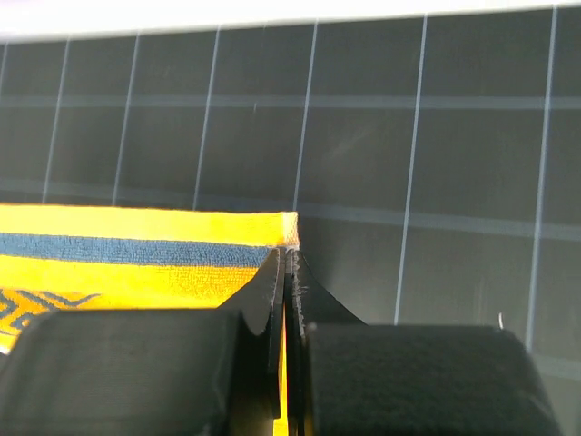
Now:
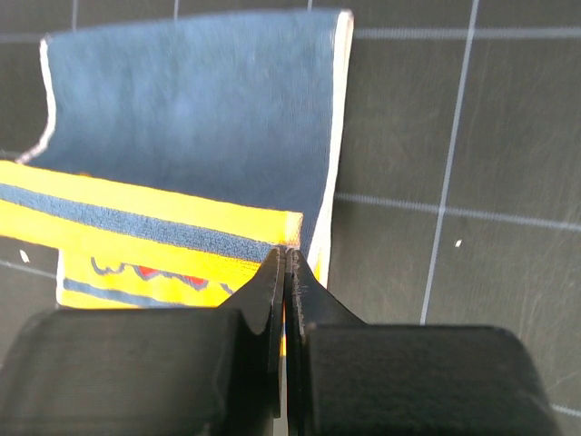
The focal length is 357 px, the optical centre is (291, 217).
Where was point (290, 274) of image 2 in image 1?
on the gripper
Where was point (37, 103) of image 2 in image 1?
hidden
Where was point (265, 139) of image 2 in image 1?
hidden
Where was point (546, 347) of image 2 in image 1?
out of view
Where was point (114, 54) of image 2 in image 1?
hidden
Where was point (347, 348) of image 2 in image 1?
on the gripper
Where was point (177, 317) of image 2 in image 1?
on the gripper
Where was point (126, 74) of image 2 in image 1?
hidden
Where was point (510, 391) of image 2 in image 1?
on the gripper
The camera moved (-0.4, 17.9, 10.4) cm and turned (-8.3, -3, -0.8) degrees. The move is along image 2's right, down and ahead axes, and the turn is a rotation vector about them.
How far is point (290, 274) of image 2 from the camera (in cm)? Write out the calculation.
In image 1: it moves with the camera, so can't triangulate
Depth by eye ≈ 11.2 cm
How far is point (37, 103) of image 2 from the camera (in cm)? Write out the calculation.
In image 1: hidden, so can't triangulate
Depth by eye ≈ 32.5 cm
